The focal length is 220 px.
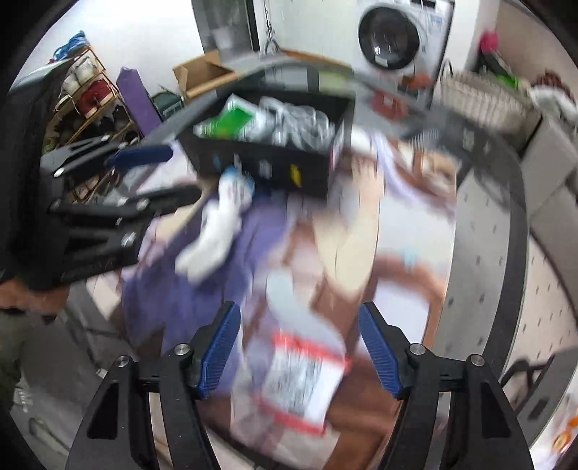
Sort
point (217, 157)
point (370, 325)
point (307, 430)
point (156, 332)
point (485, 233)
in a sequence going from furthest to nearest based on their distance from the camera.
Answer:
point (485, 233)
point (217, 157)
point (156, 332)
point (307, 430)
point (370, 325)

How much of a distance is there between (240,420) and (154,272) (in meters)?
0.17

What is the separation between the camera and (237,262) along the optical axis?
8.00 inches

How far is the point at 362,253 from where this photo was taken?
0.656 ft

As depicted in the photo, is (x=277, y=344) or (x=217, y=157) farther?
(x=217, y=157)

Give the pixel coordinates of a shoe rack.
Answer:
(86, 105)

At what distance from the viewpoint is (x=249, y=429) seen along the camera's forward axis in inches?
5.35

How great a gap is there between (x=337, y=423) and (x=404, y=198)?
0.763 feet

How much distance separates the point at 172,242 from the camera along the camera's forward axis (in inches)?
8.58

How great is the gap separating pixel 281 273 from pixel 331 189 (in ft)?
0.35

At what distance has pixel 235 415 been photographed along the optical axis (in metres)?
0.14

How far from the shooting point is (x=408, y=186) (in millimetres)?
233

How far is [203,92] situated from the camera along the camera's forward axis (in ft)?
2.90

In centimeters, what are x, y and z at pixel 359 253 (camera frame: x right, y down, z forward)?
(5.6, 0.3, 20.0)

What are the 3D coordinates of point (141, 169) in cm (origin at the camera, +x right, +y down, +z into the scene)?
(-26.5, -13.6, 28.4)

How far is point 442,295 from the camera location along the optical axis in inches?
6.98

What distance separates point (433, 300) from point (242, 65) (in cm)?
242.8

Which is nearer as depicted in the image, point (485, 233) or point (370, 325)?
point (370, 325)
